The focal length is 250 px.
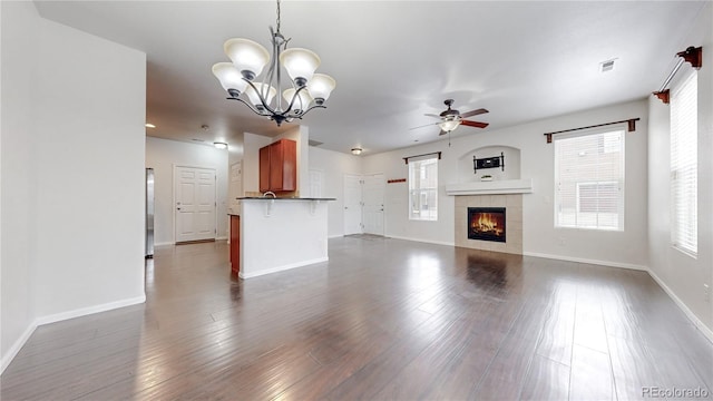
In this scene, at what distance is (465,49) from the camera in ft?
8.84

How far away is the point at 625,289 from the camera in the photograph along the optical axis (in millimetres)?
3168

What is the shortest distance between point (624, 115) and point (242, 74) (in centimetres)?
578

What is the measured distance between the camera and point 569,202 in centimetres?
478

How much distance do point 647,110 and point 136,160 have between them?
7111mm

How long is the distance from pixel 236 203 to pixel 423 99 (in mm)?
5298

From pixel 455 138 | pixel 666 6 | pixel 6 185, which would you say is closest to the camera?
pixel 6 185

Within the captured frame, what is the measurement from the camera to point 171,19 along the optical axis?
2.25 m

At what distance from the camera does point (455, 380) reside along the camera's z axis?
155cm

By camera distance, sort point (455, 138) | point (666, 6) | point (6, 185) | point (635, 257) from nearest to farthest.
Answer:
point (6, 185) → point (666, 6) → point (635, 257) → point (455, 138)

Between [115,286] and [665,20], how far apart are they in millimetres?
5830

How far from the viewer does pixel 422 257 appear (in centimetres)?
493

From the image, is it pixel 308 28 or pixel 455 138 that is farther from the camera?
pixel 455 138

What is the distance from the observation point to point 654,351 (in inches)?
73.3

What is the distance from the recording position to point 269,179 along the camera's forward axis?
18.3ft

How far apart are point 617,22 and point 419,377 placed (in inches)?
135

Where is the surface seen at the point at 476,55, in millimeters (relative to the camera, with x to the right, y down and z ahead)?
(1326, -1610, 2797)

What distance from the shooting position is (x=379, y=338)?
2.02 m

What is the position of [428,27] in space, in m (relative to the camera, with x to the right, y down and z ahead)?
(0.67, -1.61, 2.35)

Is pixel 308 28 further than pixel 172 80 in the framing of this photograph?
No

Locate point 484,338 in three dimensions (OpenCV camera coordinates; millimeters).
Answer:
(1025, 1106, 2029)

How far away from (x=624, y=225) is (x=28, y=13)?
768 cm

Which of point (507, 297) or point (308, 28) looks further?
point (507, 297)
